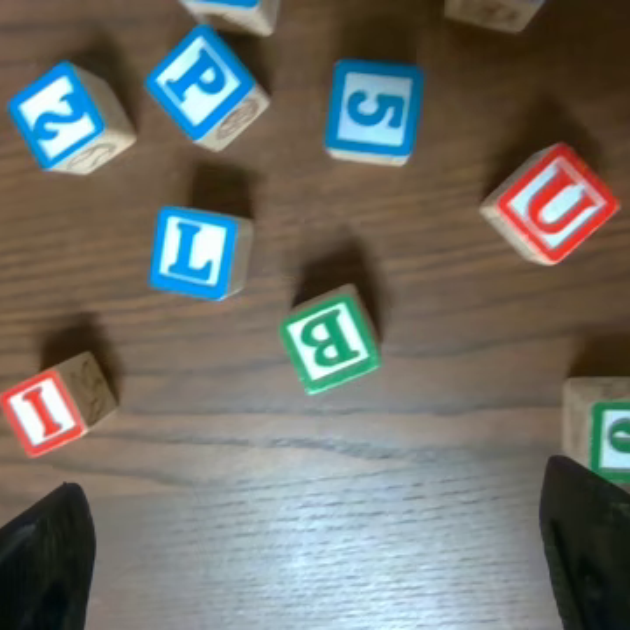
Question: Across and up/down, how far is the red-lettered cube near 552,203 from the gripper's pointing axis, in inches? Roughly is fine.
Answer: Right by 3 in and up by 1 in

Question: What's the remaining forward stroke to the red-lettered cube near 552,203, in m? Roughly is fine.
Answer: Approximately 0.12 m

